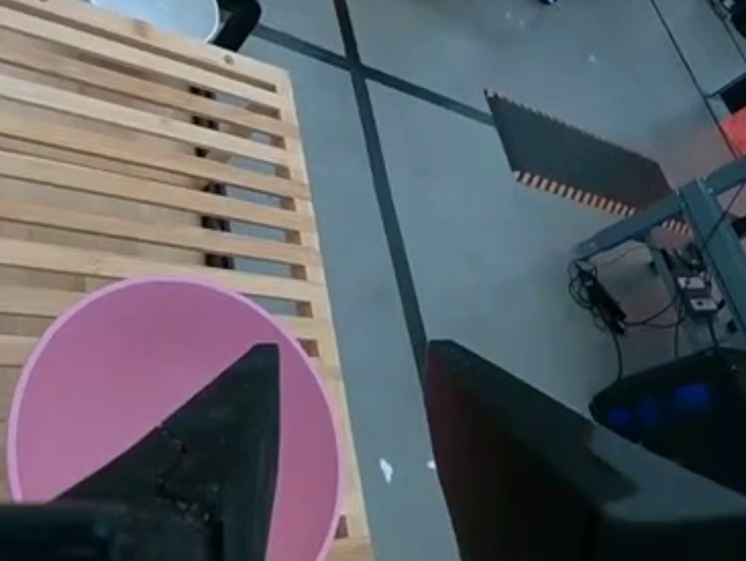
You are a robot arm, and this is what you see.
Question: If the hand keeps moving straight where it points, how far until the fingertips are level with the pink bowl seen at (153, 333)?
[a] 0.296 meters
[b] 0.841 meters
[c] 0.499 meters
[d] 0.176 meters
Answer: d

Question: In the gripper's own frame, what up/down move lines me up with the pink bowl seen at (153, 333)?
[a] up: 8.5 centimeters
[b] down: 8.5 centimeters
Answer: b

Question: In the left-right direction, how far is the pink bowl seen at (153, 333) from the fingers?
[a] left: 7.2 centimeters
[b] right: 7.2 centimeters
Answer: a

